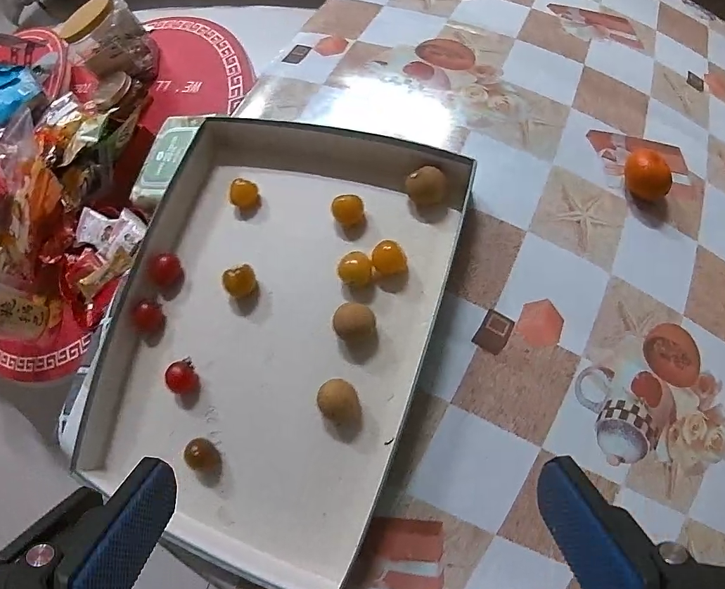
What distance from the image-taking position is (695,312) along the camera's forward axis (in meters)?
0.245

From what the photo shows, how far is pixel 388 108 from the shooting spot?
32.3 centimetres

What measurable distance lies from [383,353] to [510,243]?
11.3 centimetres

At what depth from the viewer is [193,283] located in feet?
0.982

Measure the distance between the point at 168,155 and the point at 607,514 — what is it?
0.587 m

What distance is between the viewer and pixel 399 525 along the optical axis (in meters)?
0.240

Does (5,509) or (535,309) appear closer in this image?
(535,309)

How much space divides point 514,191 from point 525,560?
9.80 inches

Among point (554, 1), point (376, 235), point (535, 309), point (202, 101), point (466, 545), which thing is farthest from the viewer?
point (202, 101)

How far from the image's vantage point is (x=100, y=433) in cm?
26.7

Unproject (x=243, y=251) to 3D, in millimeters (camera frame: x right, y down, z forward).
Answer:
(-84, -31, 300)

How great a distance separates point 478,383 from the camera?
0.845ft

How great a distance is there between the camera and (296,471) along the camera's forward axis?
25.1 cm

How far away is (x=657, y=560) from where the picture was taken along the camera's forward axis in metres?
0.058

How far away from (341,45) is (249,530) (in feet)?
1.314

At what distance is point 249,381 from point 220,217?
0.127m

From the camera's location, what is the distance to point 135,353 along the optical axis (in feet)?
0.954

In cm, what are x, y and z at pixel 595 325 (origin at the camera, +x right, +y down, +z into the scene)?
(15.4, 1.7, 25.5)

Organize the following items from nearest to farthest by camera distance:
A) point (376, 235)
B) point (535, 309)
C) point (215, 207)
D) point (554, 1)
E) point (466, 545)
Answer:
point (466, 545), point (535, 309), point (376, 235), point (215, 207), point (554, 1)

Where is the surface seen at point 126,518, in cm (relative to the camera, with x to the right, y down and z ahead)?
(-5.2, 4.8, 7.4)

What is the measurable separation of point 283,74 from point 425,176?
0.182 m

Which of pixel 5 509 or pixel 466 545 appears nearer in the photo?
pixel 466 545

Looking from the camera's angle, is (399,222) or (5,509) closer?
(399,222)
